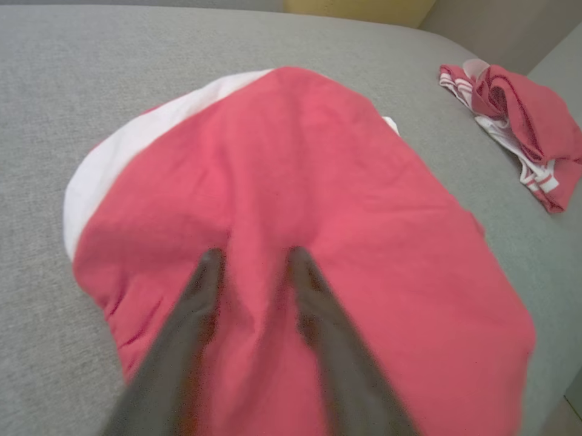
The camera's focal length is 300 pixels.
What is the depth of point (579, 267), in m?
0.269
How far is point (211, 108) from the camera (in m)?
0.128
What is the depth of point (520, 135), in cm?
29.8
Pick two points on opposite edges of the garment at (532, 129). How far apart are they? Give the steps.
Real size ≈ 18.6 cm
Opposite edges: (472, 59), (577, 182)
Size in the image = √((577 − 472)² + (182 − 59)²) = 162 px
